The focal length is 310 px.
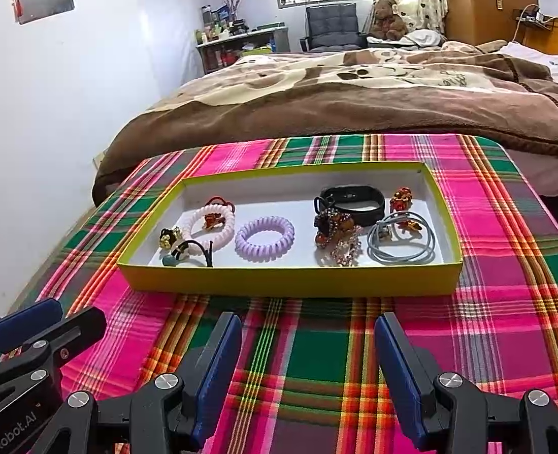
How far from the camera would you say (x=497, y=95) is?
0.71m

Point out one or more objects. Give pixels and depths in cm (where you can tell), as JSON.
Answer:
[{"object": "shallow yellow tray", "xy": [288, 283], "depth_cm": 21.8}, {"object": "black wristband", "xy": [351, 198], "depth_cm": 30.4}, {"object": "purple coil band", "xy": [265, 239]}, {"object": "pink coil band", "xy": [211, 226]}]

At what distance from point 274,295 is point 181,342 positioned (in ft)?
0.26

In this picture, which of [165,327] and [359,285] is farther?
[165,327]

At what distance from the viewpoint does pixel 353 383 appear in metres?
0.17

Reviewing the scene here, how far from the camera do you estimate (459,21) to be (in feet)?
5.71

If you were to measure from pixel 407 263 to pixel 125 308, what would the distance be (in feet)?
0.81

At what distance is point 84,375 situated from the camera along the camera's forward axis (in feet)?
0.65

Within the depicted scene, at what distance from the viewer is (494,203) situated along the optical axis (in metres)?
0.27

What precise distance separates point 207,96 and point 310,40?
1.96m

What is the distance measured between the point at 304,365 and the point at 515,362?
0.14 m

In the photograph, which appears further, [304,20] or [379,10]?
[304,20]

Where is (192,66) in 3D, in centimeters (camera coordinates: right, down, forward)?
(-77.1, -138.1, 238.2)

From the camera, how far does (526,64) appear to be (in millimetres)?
889

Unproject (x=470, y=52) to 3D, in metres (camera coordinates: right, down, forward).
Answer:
(0.913, -0.881, 1.147)

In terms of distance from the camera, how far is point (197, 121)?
2.782ft

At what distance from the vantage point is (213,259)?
0.922 feet

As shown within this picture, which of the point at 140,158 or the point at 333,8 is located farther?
the point at 333,8
